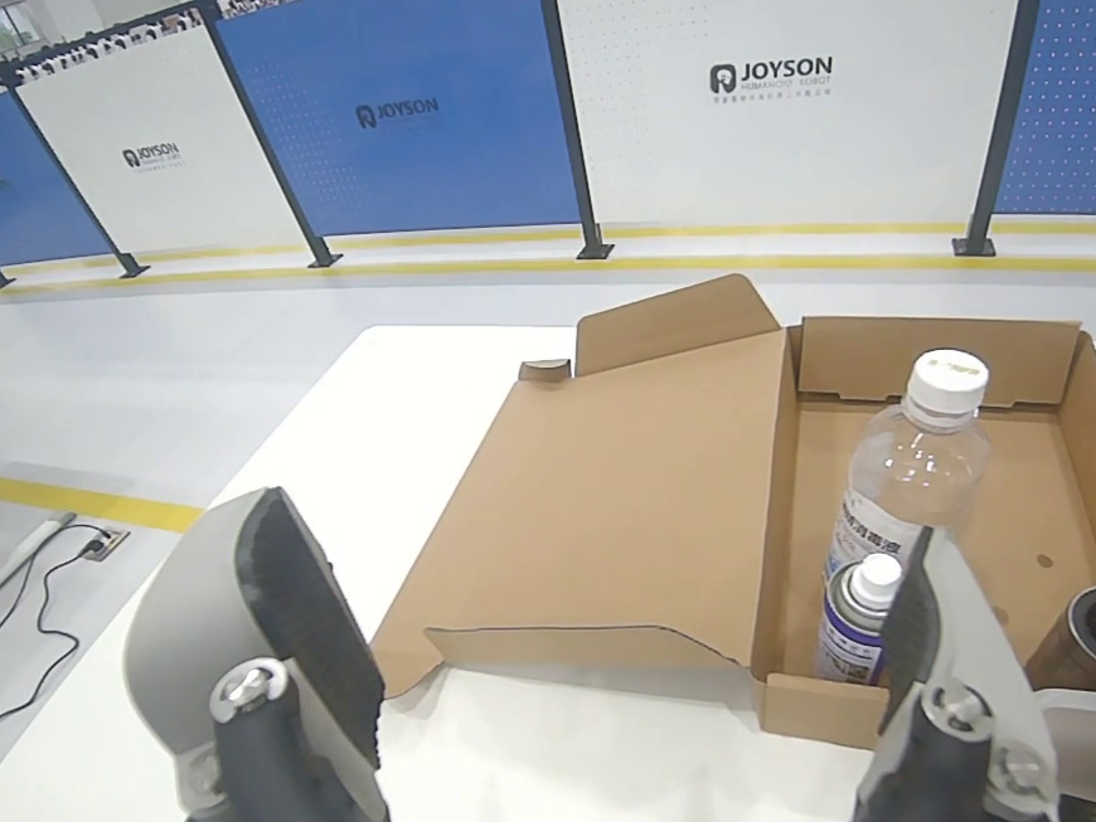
Suppose a robot must pull the spray can @ (857, 596), not push it, so it lines up with the image centre. Which side of the spray can @ (857, 596) should the gripper hold, left or right?
a: left
b: right
a
Left or right: which direction should I push the bottle @ (919, 462) to close its gap with the photo's centre line?
a: right
b: left
b
